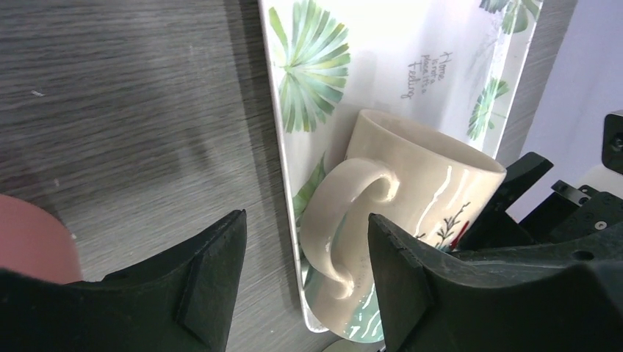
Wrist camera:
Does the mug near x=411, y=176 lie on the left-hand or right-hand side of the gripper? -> right
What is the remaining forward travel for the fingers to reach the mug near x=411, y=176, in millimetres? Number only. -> 23
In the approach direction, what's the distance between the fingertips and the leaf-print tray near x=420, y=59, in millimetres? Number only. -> 136
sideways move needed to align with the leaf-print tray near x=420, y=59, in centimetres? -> right 8.4
